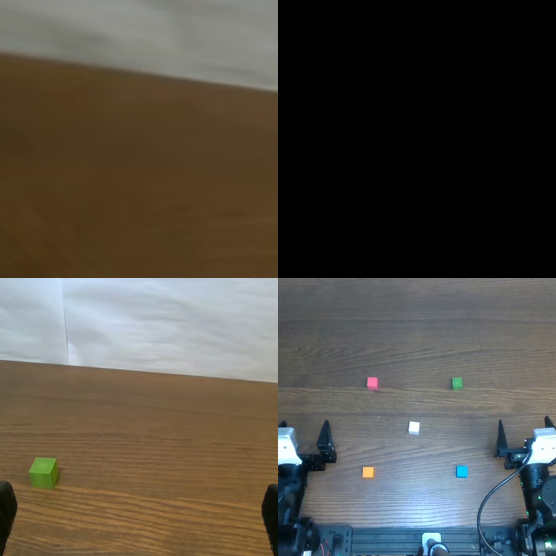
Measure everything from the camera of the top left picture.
1. Tell me how far into the scene the spot at pixel (71, 242) sits, measured from the camera. Round it.
36 centimeters.
2. Estimate the camera's range to the spot at pixel (56, 252). Round it.
35 centimeters.
3. If you stretched a string from the spot at pixel (29, 198) straight to the spot at pixel (56, 252), how long would it be? Round it.
7 centimeters.
4. Please give distance of the spot at pixel (206, 77) from the spot at pixel (71, 153). Round it.
25 centimeters.
